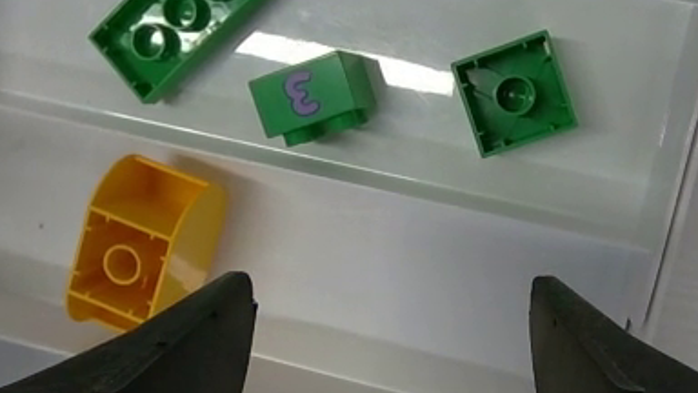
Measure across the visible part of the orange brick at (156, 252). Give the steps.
True span ≈ 4.6 cm
Endpoints: (83, 231), (210, 268)
Span in the image = √((210 - 83)² + (268 - 231)²) = 132 px
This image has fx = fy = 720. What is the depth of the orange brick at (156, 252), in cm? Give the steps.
Depth = focal length · true span / span in the image = 720 · 4.6 / 132 = 25.1 cm
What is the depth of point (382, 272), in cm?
26.1
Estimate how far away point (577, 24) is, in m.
0.238
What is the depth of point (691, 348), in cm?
25.1
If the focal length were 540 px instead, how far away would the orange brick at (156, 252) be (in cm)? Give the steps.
Depth = focal length · true span / span in the image = 540 · 4.6 / 132 = 18.8 cm
